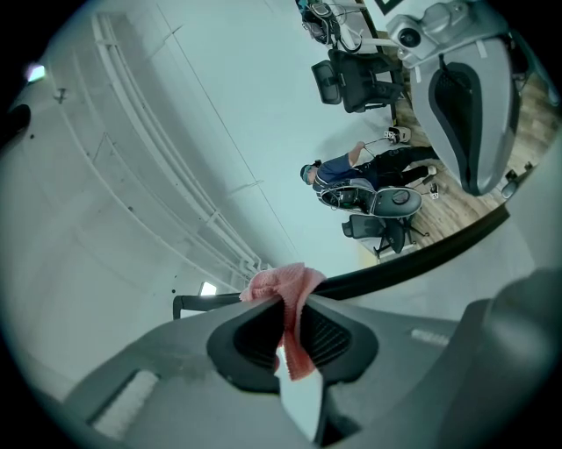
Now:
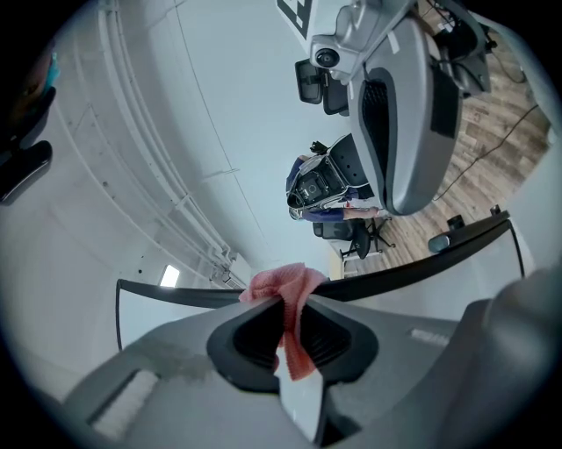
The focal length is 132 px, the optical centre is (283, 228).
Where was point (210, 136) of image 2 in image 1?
[231, 152]
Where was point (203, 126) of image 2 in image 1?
[223, 143]
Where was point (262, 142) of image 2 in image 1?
[284, 150]
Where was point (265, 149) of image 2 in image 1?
[287, 157]
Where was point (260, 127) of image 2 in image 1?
[279, 136]
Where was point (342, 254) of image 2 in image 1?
[376, 252]
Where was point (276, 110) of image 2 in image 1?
[292, 118]
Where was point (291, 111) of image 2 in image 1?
[307, 116]
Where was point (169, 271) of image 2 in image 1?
[206, 288]
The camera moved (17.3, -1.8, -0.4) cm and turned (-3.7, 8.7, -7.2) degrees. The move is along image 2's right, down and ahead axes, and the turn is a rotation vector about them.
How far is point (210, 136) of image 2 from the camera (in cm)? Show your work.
In image 1: (231, 152)
Lens distortion: too large to triangulate
Depth by eye ≈ 138.7 cm
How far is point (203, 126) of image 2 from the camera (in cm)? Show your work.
In image 1: (223, 143)
Lens distortion: too large to triangulate
Depth by eye ≈ 128.4 cm
